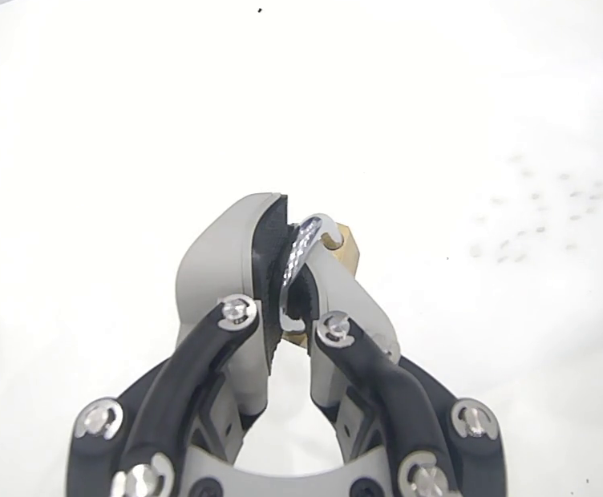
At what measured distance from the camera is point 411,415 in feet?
0.23

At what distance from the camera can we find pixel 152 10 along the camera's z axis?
0.27 meters

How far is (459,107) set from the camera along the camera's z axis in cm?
27.5

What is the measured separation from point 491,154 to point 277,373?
0.674 feet

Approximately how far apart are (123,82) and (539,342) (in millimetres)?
313

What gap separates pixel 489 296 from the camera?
23.4cm

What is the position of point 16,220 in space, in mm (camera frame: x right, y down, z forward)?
(-166, -16, 214)

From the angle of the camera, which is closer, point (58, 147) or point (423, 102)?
point (58, 147)

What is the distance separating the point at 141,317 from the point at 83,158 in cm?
10.7

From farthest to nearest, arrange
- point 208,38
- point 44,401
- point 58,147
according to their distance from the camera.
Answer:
1. point 208,38
2. point 58,147
3. point 44,401

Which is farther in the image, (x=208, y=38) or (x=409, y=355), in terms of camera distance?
(x=208, y=38)

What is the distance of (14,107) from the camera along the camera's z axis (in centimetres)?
23.4

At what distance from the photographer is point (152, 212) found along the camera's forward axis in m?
0.23

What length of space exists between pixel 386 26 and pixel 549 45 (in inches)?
5.55

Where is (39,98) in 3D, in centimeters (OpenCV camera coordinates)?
(-17.1, -9.8, 23.8)

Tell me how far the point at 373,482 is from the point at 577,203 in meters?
0.28

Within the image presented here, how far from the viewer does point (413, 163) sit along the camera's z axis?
0.26 meters

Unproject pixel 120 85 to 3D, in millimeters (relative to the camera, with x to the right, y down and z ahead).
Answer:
(-122, -110, 248)

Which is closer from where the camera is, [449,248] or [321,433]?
[321,433]

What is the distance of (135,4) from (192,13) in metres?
0.04

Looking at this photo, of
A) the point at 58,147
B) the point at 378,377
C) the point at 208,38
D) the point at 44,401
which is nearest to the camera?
the point at 378,377

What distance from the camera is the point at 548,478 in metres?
0.21

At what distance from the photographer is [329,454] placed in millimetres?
200
